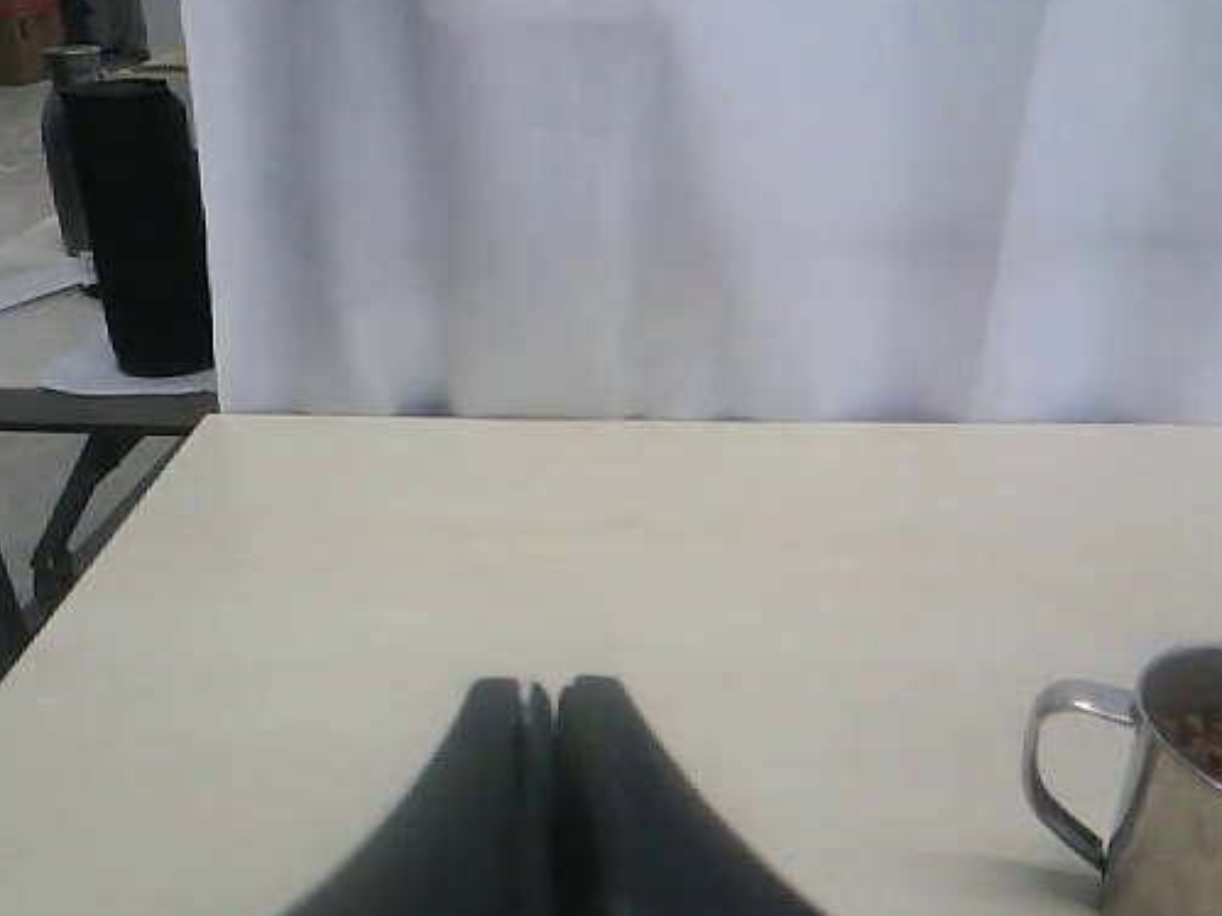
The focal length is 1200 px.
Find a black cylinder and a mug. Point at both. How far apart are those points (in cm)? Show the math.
Black cylinder: pixel (133, 155), depth ≈ 65.8 cm
Mug: pixel (1220, 890), depth ≈ 31.5 cm
Gap across the image ≈ 49.4 cm
Depth gap = 65.8 − 31.5 = 34.3 cm
Distance = √(gap across the image² + depth gap²) = √(49.4² + 34.3²) = 60.1 cm
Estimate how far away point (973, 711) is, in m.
0.452
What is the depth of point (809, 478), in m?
0.620
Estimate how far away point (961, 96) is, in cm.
58.7
